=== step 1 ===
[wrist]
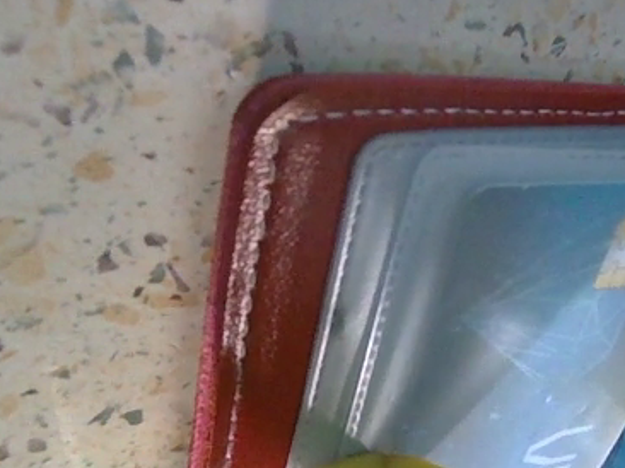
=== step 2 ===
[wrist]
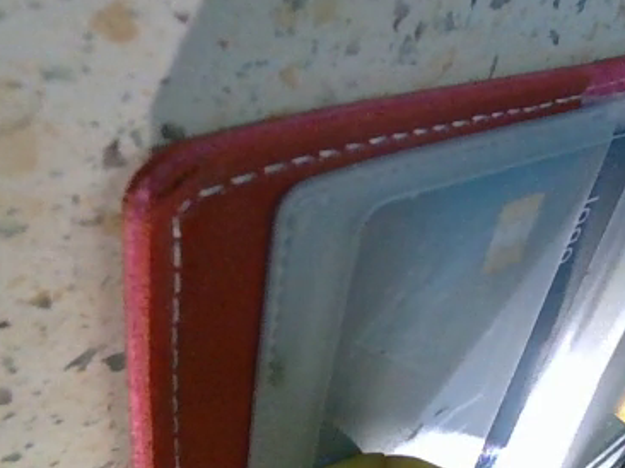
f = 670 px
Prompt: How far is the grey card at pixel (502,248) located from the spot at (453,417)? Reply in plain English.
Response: Estimated: 3.3 cm.

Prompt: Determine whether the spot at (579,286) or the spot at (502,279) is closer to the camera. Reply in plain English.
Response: Should be the spot at (502,279).

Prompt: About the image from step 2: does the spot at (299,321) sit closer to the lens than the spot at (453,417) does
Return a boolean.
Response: True

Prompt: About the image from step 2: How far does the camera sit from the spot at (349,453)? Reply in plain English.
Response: 8.7 cm from the camera.

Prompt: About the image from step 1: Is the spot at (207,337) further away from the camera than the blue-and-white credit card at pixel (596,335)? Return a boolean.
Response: False

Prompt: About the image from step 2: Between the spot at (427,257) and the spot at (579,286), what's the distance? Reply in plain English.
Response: approx 5.1 cm

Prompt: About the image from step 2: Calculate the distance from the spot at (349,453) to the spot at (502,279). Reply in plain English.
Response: It comes to 3.2 cm.

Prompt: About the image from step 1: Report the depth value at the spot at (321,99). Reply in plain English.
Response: 6.2 cm, roughly.

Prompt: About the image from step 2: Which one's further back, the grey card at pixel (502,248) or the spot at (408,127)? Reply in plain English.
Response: Farther: the grey card at pixel (502,248)

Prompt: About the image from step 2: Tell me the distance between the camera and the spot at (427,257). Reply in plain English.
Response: About 7.7 cm from the camera.

